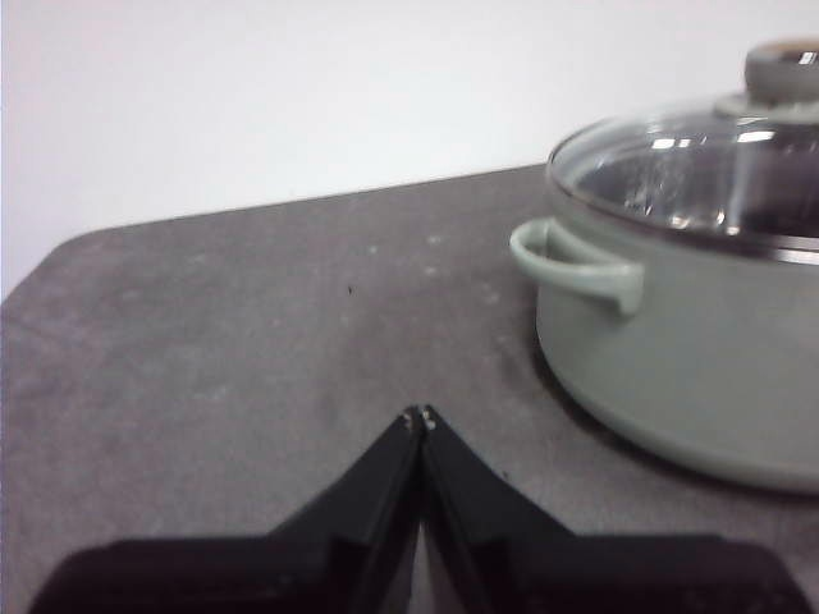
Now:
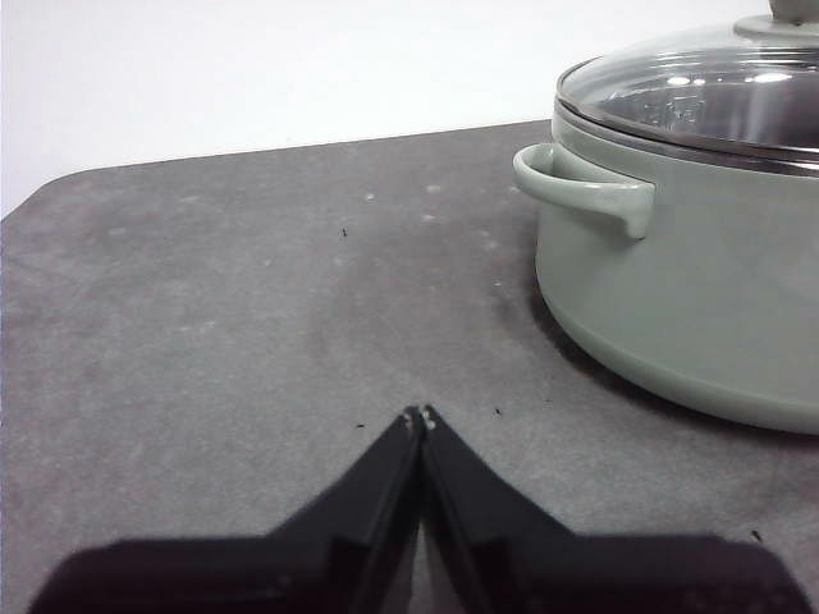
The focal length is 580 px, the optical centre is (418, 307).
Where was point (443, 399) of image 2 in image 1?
hidden
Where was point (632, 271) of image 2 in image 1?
[628, 342]
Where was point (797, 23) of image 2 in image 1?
[773, 104]
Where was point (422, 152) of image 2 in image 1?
[423, 202]
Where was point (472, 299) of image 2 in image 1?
[477, 357]
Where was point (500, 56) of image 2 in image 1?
[495, 106]
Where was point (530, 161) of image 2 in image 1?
[526, 240]
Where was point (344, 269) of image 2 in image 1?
[351, 328]
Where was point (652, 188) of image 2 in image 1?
[641, 271]
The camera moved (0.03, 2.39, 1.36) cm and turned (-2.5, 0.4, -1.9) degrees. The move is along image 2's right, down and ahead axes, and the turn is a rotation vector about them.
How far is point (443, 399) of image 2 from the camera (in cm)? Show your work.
Same point in image 1: hidden, so can't triangulate
Depth ≈ 31.8 cm
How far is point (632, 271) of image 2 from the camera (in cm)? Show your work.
Same point in image 1: (628, 342)
Lens distortion: small
Without the rotation = (628, 342) rotated by (2.5, -0.4, 1.9) degrees = (622, 323)
Shift in y = 323 − 271 = 52 px
Pixels from centre = 323 − 307 = 16 px
Depth = (focal length × move down − pixels from centre × move ahead) / shift = (580 × 2.39 − 16 × 1.36) / 52 = (1386.2 − 21.76) / 52 = 1364.44 / 52 = 26.2 cm
